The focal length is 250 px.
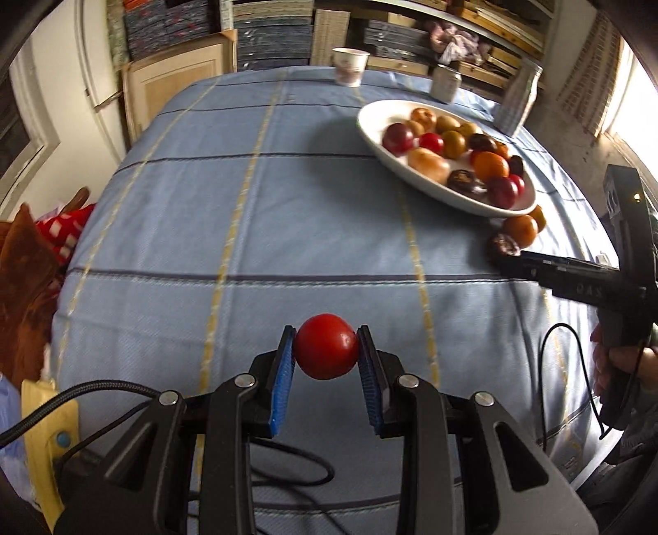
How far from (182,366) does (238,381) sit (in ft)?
0.33

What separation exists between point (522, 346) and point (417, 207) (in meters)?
0.17

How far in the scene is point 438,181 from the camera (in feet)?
0.74

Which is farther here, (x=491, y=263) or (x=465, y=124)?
(x=465, y=124)

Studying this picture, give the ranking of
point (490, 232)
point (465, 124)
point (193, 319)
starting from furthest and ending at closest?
point (465, 124), point (490, 232), point (193, 319)

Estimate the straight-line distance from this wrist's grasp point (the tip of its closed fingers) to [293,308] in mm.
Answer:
51

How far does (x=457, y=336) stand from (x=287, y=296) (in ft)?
0.44

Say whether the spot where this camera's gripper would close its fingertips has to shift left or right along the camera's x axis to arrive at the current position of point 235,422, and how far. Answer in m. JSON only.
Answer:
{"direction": "left", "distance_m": 0.025}

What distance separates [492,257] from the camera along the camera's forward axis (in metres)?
0.20

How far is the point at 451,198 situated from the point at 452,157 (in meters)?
0.12

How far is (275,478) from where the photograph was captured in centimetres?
11.5

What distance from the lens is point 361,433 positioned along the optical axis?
134mm

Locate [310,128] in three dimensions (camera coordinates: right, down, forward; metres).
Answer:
(-0.021, -0.195, 0.306)

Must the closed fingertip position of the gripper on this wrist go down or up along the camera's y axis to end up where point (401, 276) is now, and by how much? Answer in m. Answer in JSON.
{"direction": "up", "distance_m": 0.031}

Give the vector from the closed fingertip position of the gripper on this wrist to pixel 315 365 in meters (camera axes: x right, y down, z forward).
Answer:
(-0.004, 0.006, -0.026)

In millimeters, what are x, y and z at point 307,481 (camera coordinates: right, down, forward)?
(-11, 128, 115)

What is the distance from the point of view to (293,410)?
139 millimetres

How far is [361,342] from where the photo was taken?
10.7cm

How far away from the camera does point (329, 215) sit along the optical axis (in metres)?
0.22

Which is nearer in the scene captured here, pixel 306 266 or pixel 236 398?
pixel 236 398

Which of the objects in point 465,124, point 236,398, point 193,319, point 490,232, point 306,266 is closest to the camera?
point 236,398

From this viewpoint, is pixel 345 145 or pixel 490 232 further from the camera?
pixel 345 145

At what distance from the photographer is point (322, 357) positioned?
0.340 ft

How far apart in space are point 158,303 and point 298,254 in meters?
0.12

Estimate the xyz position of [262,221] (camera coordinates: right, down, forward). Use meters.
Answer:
(-0.056, -0.044, 0.214)

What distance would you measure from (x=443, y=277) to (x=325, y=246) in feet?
0.34

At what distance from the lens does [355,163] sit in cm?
26.8
